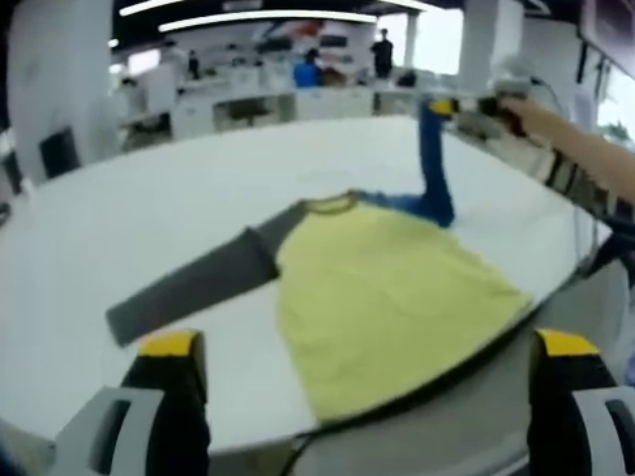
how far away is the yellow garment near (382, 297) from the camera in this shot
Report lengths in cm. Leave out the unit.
39.2
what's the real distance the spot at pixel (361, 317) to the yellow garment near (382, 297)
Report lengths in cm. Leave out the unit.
4.8
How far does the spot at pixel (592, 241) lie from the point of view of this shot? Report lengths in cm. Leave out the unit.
44.0
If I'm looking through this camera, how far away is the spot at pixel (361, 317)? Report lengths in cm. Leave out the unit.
36.7
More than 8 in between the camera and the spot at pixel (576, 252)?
yes
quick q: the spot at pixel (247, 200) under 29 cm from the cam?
no
